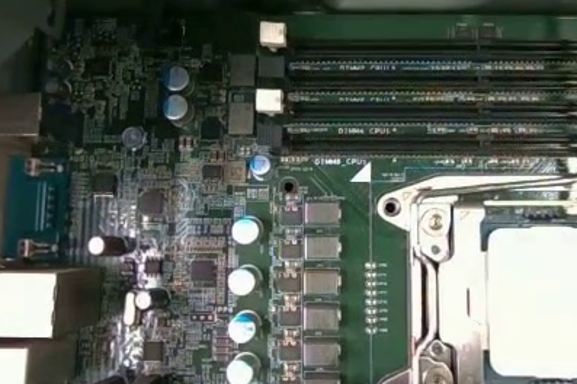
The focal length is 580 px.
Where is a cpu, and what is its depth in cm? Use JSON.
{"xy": [557, 301], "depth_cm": 16.8}
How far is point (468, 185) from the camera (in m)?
0.18
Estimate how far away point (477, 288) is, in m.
0.17
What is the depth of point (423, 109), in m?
0.18
